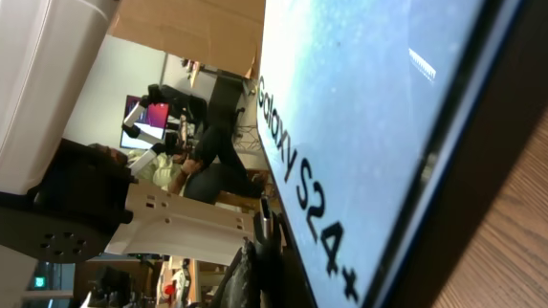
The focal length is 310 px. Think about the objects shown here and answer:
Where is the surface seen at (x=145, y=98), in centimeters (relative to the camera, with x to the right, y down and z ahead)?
(-106.3, -46.5, 257.6)

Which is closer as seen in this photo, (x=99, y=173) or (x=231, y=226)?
(x=99, y=173)

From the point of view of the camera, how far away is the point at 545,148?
0.290m

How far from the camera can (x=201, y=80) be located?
3630 millimetres

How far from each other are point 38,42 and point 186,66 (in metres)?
3.757

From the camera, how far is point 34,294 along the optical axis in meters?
3.584

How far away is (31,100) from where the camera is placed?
19.5cm

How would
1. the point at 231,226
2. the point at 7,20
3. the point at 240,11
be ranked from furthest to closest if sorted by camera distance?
the point at 240,11, the point at 231,226, the point at 7,20

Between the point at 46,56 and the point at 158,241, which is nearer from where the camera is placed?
the point at 46,56

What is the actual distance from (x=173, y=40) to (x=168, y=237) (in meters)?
0.581

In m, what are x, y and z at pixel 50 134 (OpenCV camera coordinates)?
(-0.155, -0.014, 0.215)

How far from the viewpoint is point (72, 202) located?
10.00 inches

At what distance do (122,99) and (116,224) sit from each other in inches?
140.54

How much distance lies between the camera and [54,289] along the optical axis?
3658 mm

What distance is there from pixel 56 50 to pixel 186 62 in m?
3.780

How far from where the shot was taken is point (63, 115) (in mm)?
211

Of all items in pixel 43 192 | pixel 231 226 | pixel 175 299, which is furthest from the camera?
pixel 175 299

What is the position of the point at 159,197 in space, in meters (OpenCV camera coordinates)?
(-0.116, 0.044, 0.316)

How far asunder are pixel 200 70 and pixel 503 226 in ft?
11.878

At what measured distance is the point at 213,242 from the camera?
13.17 inches

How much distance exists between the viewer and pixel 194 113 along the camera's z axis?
340.0 cm

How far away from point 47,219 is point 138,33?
1.952ft

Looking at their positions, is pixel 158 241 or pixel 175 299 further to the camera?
pixel 175 299
